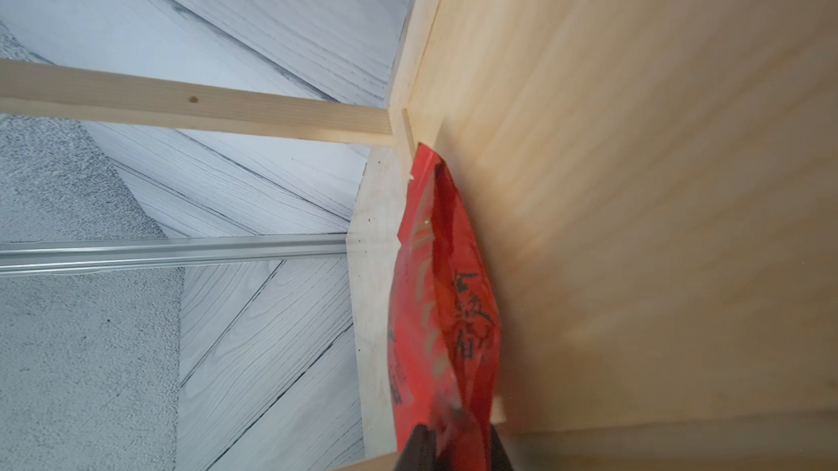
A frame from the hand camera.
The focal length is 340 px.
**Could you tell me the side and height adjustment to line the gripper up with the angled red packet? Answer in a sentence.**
Pointing the fingers straight at the angled red packet calls for a shift of 0.004 m to the left and 0.030 m up.

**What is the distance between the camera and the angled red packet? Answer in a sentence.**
In camera coordinates, the angled red packet has a depth of 0.088 m.

